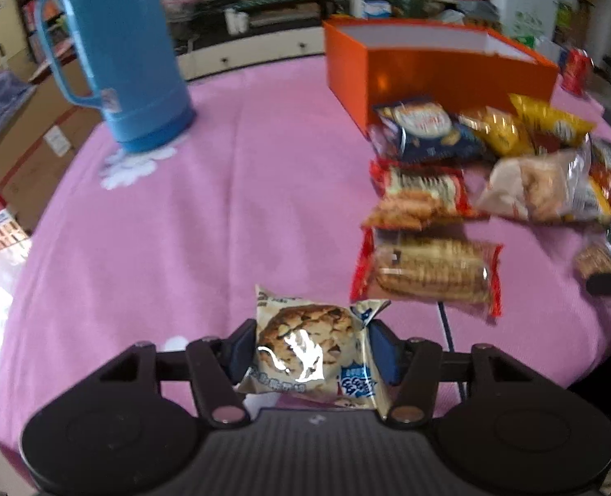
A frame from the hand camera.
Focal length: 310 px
For this image, is the camera closer to the point at column 166, row 252 or not, when compared with the point at column 73, row 196? Answer: yes
Could you estimate how far the point at column 206, row 10 is from the camera, in centimeters? Answer: 117.8
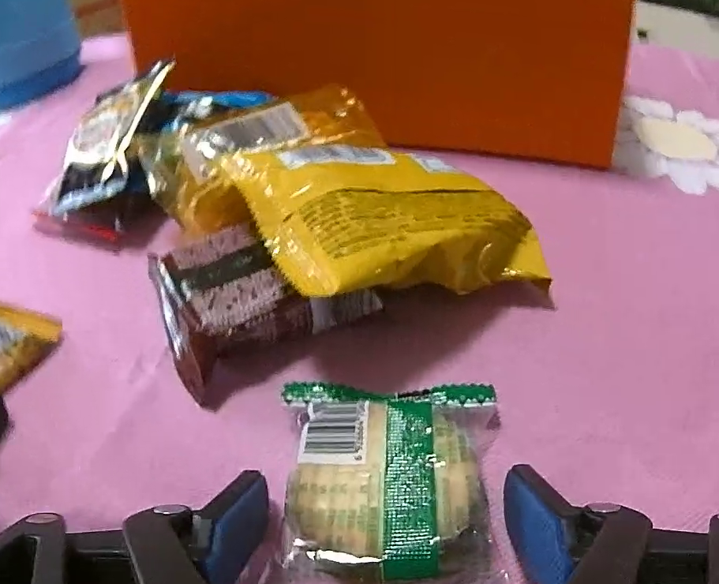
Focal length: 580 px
For this image, is the camera closer to the point at column 169, row 443 or not, when compared with the point at column 88, row 13? Answer: yes
Could you estimate how far the point at column 554, row 245 is from the camera, in centimeters? Answer: 24.9
